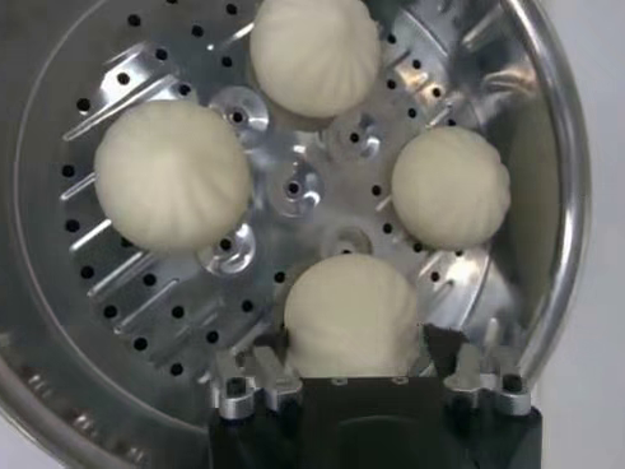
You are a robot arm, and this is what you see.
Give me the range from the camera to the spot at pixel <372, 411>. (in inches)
5.7
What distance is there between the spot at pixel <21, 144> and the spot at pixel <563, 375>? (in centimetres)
38.0
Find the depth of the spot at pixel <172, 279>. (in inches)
9.2
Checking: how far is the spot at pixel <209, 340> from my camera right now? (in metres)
0.237
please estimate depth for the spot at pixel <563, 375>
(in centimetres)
30.8
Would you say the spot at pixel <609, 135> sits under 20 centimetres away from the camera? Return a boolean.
false
